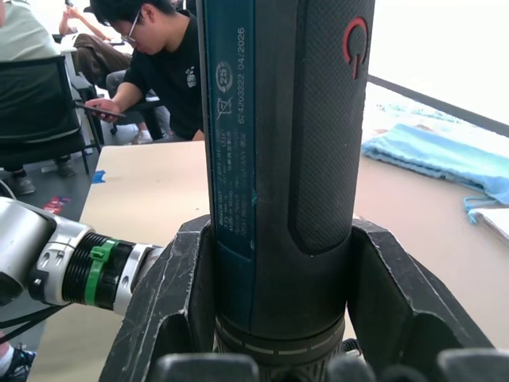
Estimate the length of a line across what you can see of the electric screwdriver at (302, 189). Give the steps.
Actual span ~ 3.3 cm
Endpoints: (210, 189), (355, 189)
Span in pixels = 355 - 210 = 145 px
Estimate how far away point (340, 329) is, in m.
0.084
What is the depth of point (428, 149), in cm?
64.4
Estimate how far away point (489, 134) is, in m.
0.789
